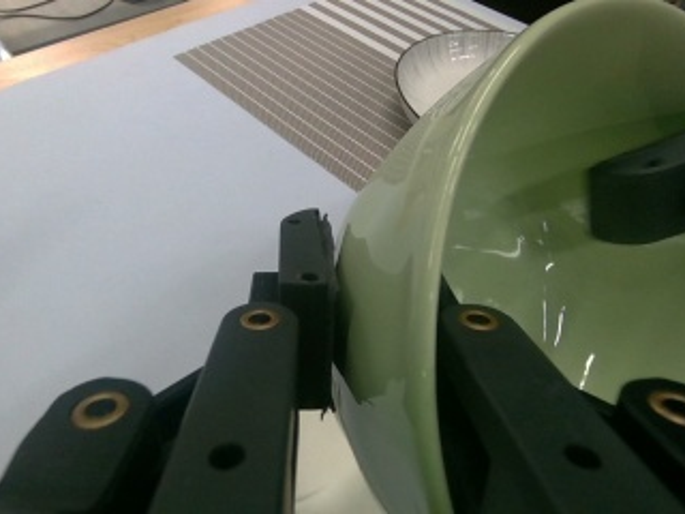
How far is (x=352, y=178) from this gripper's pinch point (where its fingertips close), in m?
0.21

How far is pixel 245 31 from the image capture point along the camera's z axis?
0.43 meters

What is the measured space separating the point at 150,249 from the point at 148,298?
0.04 metres

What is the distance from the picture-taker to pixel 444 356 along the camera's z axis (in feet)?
0.21

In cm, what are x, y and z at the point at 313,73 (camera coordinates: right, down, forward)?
(-2.5, -15.7, 39.6)

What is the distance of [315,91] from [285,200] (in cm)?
12.7

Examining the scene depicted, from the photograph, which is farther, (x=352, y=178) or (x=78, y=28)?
(x=78, y=28)

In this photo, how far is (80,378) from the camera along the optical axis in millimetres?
217

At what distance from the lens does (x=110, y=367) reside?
8.71 inches

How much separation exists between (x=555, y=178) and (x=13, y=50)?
191.0cm

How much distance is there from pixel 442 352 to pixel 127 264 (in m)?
0.24

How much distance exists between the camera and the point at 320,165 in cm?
32.5

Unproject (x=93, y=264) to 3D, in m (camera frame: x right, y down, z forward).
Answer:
(-0.143, 0.004, 0.257)

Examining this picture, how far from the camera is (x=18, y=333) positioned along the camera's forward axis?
0.743ft

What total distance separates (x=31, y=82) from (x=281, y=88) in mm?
202

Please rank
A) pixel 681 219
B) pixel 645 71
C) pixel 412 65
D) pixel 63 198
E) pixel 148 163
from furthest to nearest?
pixel 412 65 > pixel 148 163 > pixel 63 198 > pixel 645 71 > pixel 681 219

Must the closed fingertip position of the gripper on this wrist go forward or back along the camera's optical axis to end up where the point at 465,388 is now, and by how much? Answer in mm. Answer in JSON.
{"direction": "back", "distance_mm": 54}

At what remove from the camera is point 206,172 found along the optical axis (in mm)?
311

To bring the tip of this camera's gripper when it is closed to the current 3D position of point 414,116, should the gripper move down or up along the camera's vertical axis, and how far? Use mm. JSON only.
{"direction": "up", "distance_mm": 98}

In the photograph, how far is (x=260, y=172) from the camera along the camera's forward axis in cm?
31.6

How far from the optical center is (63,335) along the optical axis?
229 millimetres

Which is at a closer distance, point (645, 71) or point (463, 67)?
point (645, 71)

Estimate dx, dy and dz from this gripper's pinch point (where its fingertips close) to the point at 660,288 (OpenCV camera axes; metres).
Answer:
(0.083, 0.007, 0.018)

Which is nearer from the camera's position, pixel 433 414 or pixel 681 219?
pixel 433 414

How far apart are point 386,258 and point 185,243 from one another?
8.57 inches

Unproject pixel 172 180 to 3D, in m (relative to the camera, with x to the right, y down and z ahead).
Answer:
(-0.114, -0.051, 0.303)

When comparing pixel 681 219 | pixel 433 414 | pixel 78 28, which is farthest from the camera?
pixel 78 28
